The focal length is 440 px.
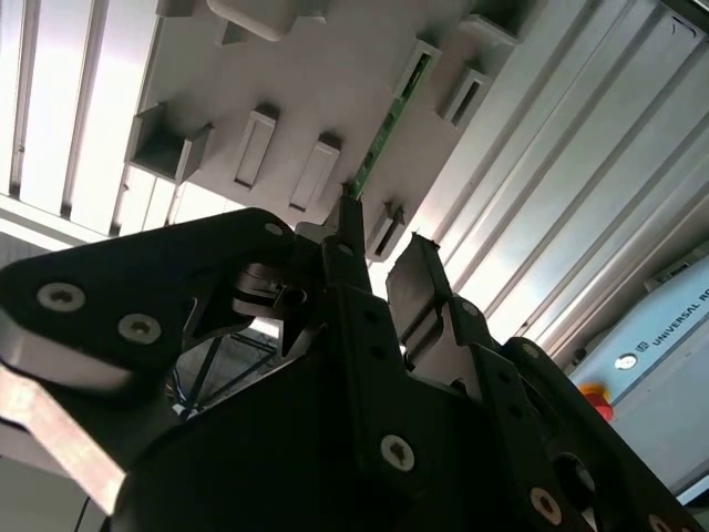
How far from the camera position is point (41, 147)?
326 millimetres

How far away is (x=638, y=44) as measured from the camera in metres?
0.280

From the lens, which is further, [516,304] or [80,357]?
[516,304]

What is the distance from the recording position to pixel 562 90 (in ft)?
0.968

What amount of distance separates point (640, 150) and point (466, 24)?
0.158m

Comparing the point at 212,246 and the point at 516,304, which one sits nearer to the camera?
the point at 212,246

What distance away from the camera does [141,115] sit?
0.274 metres

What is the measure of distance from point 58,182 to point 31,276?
0.330 metres

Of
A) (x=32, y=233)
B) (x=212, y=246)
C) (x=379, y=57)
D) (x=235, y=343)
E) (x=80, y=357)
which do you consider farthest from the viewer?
(x=235, y=343)

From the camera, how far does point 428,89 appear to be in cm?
29.1

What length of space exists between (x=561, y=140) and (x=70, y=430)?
333mm

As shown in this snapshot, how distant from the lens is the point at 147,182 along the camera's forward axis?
0.339 m

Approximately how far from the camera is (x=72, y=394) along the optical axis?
66 millimetres

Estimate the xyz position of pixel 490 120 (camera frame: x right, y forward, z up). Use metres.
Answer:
(0.096, 0.307, 0.100)

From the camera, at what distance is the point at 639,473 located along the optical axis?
0.297 feet

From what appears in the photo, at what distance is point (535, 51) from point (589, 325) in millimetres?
243

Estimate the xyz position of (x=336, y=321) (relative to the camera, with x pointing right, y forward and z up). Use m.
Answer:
(-0.003, 0.089, -0.012)

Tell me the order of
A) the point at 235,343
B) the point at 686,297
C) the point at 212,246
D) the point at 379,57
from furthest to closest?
the point at 235,343 → the point at 686,297 → the point at 379,57 → the point at 212,246

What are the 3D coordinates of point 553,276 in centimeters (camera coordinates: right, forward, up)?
(17.0, 37.0, -1.2)

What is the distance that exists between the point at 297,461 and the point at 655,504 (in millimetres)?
72

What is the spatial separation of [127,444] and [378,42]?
0.906 feet

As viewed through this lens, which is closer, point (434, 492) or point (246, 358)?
point (434, 492)

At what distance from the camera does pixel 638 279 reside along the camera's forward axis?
36.8 cm
